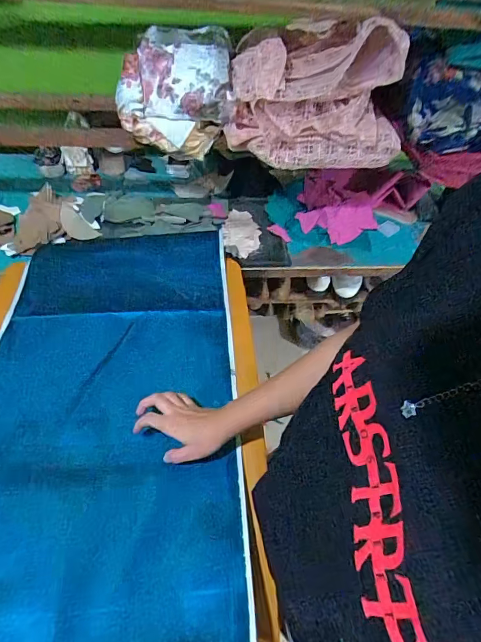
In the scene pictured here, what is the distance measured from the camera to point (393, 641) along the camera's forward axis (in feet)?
0.60

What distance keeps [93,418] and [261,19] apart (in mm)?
722

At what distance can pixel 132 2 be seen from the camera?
1.964 feet

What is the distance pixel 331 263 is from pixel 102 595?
79.9 cm

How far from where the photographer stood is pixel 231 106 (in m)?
0.68

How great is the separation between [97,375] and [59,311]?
0.530ft

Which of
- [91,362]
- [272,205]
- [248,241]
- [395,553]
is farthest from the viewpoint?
[272,205]

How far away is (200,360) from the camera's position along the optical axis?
0.68 metres

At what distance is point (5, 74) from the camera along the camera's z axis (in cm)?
104.9

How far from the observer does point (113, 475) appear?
1.807 ft

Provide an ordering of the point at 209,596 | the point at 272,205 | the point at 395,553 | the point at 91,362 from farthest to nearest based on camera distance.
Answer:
the point at 272,205 → the point at 91,362 → the point at 209,596 → the point at 395,553

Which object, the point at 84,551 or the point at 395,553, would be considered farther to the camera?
the point at 84,551

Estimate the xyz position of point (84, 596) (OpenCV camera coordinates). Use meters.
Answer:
(-0.177, 0.312, 0.440)

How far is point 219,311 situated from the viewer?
2.358 feet

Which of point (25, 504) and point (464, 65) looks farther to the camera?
point (464, 65)

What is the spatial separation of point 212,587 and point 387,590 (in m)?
0.34

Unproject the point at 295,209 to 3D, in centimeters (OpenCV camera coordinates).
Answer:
(14.4, -29.0, 100.7)

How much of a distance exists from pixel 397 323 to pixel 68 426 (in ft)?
1.62

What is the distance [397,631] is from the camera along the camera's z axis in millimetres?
184

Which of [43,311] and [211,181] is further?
[211,181]

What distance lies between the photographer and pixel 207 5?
585mm

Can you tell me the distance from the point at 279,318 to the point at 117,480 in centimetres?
91.6

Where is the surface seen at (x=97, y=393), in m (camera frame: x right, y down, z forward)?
(-0.229, 0.115, 0.623)
